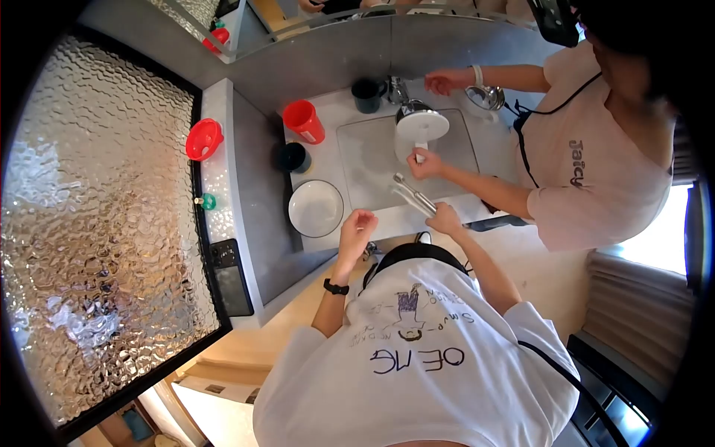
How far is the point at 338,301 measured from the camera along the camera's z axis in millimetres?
487

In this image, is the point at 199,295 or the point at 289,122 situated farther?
the point at 289,122

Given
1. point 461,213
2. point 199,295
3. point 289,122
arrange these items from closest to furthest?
point 199,295 → point 289,122 → point 461,213

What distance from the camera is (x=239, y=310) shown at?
0.426m

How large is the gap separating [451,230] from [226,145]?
56.2 centimetres

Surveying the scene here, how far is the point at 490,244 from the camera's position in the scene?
5.796ft

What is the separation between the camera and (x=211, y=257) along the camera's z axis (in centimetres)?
42.7

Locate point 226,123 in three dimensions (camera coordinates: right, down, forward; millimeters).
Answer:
(-286, -263, 424)

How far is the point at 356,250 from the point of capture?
47.7 cm

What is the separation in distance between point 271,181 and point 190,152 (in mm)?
320

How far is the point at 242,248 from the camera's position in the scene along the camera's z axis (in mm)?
442

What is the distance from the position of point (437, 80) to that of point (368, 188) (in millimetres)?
447

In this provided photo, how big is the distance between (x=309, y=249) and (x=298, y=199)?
0.165m

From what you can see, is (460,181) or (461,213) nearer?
(460,181)

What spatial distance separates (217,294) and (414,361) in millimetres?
417

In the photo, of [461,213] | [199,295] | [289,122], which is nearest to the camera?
[199,295]

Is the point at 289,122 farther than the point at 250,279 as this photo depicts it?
Yes

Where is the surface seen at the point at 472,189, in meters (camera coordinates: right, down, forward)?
(0.327, -0.132, 0.549)

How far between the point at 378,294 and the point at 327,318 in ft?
0.401

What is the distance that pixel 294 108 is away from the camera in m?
0.516

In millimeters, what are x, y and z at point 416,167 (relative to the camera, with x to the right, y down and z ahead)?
(174, -186, 571)

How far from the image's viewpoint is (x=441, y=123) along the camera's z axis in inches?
17.87

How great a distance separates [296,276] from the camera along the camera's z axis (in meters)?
0.757
